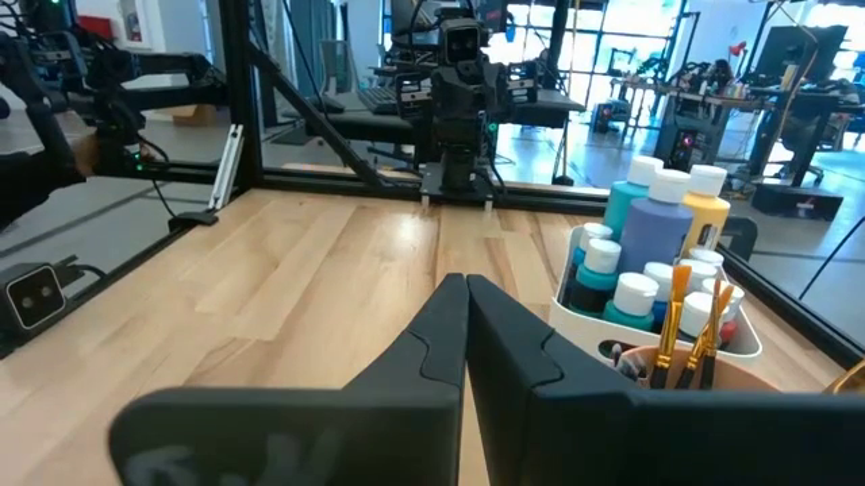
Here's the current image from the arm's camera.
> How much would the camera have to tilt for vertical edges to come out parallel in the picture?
25 degrees
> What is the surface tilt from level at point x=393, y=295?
0 degrees
